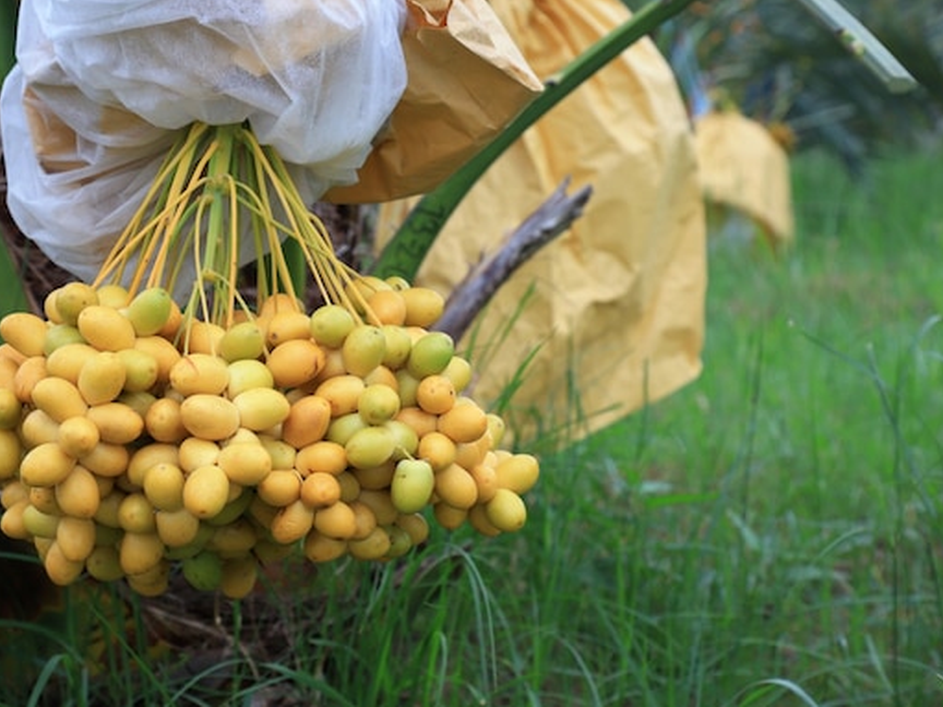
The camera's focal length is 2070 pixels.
For my depth test, please say which of the dry brown branch at pixel (512, 257) and the date palm fruit bunch is the farther object.
the dry brown branch

When you look at this photo, can you tell me which of the two, the spot at (303, 71) or the spot at (536, 17), is positioned farther away from the camera that took it?
the spot at (536, 17)

At what distance from the camera does the spot at (124, 515) appear?
1.46 m

Tell me how far into the scene the spot at (35, 50) sits, measured from the camera.
1.60 m

What distance separates the date palm fruit bunch at pixel (229, 399) from the dry brown branch at pixel (512, 257)?
0.67 m

How far would I have to move to get from the spot at (35, 50) to the spot at (536, 17) in a straight line?
1.04 m

